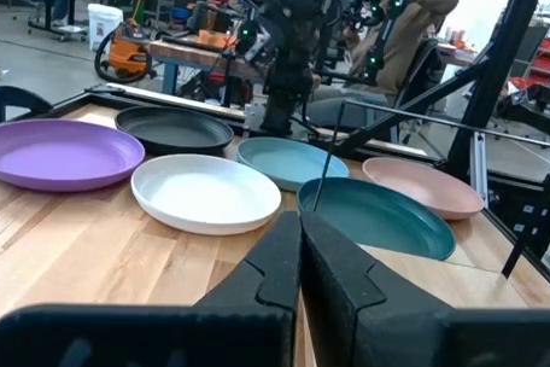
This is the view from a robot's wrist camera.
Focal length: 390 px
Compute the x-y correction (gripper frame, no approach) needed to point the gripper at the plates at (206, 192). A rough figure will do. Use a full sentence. It's 9 cm to the left and 16 cm down in the gripper's frame.
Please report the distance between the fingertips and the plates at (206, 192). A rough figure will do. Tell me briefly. Close to 42 cm.
